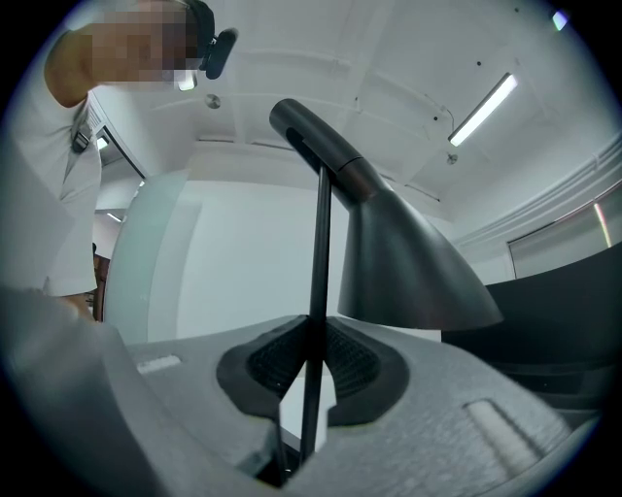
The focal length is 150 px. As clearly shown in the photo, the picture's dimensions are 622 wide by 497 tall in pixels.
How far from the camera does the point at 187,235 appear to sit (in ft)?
4.501

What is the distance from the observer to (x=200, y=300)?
1211mm

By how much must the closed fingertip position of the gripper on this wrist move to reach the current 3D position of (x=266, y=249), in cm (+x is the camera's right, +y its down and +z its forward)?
(-47.3, -0.8, 137.5)

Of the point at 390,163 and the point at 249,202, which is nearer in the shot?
the point at 249,202

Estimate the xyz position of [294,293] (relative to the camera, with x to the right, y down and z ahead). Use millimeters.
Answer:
(-178, 473, 1396)

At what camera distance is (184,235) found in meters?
1.364

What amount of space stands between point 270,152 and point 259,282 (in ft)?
6.746

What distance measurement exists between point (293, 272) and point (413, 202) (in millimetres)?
2514

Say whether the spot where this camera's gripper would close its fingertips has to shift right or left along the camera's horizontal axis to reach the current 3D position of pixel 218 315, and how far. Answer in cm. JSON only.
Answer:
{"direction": "left", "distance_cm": 91.5}

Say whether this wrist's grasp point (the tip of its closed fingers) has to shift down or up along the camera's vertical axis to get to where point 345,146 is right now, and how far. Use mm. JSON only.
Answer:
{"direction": "up", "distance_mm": 147}

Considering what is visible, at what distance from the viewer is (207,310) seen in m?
1.197

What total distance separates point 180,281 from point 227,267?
581 mm

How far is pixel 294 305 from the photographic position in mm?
1361

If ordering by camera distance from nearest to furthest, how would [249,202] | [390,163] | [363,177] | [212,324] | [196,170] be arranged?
1. [363,177]
2. [212,324]
3. [249,202]
4. [196,170]
5. [390,163]

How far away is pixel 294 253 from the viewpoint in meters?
1.519

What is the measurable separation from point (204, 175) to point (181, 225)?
961mm

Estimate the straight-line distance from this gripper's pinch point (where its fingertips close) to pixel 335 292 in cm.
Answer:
143.3

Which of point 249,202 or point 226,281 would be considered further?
point 249,202

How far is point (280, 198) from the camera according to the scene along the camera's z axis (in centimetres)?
170.2

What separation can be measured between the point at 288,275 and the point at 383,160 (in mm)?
2521

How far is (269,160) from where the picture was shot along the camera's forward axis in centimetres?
209.7

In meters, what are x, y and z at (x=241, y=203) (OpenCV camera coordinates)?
(-0.844, -0.501, 1.599)

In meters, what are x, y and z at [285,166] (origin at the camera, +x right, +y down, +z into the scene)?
(-0.433, -1.237, 2.107)

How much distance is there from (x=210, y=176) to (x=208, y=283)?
163.0 cm

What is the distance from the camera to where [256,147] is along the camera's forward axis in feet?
6.889

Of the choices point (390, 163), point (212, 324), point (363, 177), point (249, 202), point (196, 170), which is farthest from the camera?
point (390, 163)
